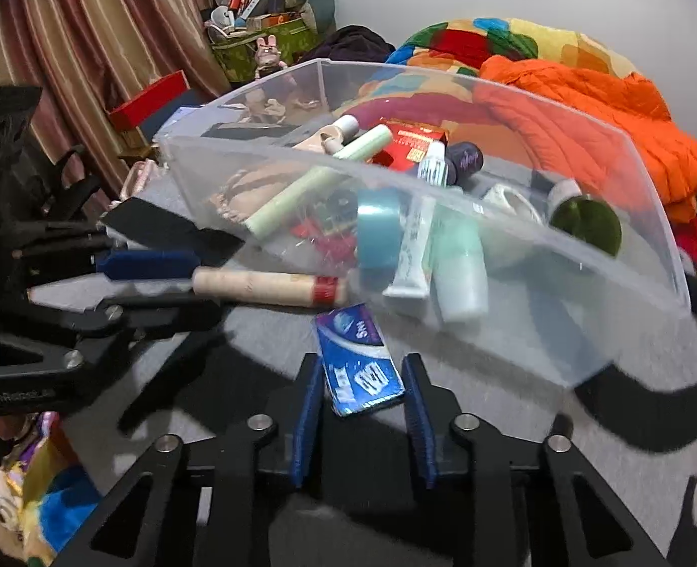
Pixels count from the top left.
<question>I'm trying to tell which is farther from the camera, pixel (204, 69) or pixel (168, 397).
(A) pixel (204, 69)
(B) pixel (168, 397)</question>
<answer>(A)</answer>
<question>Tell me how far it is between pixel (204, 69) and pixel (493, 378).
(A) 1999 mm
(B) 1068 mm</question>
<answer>(A)</answer>
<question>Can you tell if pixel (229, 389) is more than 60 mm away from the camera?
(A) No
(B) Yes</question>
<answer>(B)</answer>
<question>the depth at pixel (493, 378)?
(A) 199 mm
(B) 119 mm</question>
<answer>(B)</answer>
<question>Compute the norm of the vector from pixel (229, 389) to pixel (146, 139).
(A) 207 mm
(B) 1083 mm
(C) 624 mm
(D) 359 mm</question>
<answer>(B)</answer>
